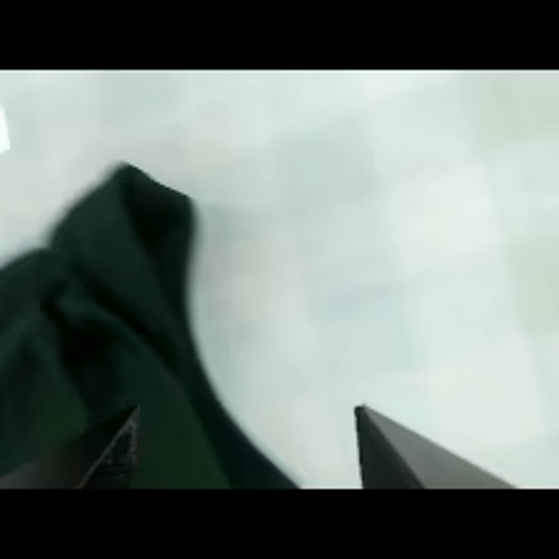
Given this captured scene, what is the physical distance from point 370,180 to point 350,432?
0.113 metres

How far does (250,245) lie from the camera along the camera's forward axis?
0.276m

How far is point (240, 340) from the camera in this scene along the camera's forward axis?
271 mm

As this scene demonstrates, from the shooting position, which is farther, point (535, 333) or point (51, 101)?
point (51, 101)

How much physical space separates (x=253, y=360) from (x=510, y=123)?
150 millimetres

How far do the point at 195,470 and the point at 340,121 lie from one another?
0.576ft

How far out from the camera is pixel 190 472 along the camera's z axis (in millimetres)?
268

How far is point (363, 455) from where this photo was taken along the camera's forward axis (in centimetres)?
18.8

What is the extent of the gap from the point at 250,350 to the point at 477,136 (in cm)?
13.6

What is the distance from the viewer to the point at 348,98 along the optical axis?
263 millimetres

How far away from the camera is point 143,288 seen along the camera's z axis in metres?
0.276

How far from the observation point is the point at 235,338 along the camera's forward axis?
27.2 centimetres

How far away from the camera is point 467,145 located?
0.244 meters

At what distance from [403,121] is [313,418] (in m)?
0.139

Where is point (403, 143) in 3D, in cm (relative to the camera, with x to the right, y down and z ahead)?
(7.1, -7.4, 25.4)

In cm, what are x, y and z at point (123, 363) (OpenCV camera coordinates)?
(-5.8, 2.6, 27.9)

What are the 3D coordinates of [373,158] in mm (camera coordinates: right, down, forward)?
(59, -69, 257)

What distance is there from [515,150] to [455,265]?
0.053 metres

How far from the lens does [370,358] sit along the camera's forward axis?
0.824ft
